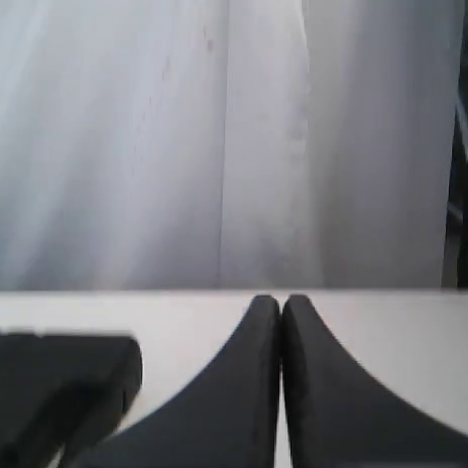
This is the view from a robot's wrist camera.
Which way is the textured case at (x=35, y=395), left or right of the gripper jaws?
Left

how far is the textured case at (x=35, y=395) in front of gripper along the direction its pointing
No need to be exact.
240 mm

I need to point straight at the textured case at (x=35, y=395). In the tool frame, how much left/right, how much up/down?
Left by 195 mm, then down by 207 mm

